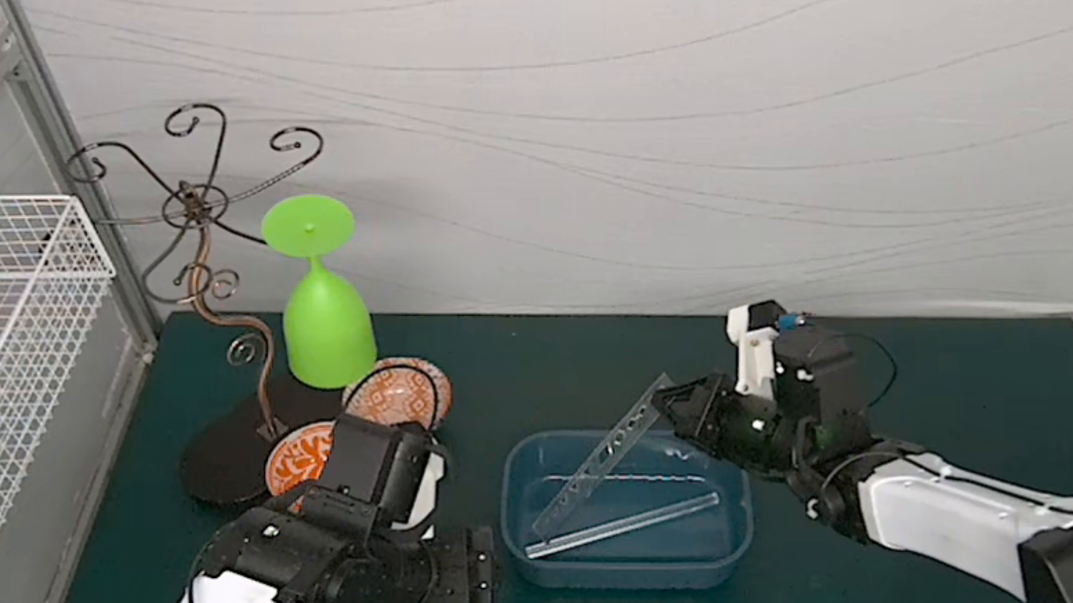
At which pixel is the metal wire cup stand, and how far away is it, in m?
(227, 457), 1.074 m
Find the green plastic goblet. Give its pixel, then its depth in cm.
(329, 342), 92.1 cm
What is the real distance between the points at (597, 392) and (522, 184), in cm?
24.6
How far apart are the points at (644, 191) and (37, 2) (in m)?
0.62
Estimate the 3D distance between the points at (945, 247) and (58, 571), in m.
1.06
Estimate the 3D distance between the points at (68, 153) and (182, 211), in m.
0.26
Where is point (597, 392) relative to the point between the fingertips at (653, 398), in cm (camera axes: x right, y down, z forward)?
-5.3, -0.9, 16.8
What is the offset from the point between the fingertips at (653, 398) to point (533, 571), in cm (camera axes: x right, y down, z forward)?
-11.6, 17.1, 3.2
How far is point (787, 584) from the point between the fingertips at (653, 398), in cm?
24.0
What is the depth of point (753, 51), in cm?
99.6
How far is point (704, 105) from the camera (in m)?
1.04
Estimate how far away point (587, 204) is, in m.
1.15
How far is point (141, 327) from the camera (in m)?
1.23
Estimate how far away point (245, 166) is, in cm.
91.2
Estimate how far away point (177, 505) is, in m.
1.08
